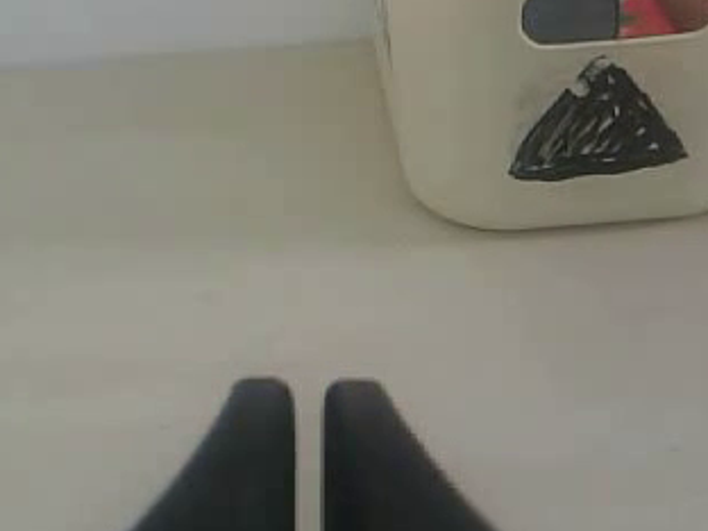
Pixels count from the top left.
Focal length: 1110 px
What distance separates the triangle bin located at (595,51) from the camera, in cm?
~41.6cm
What distance separates pixel (420,305) from the camera, in cm?
~43.4cm
What distance separates pixel (246,282) from the camera, in cm?
~45.3cm
What distance separates pixel (359,316) from the camera, in cm?
~43.1cm
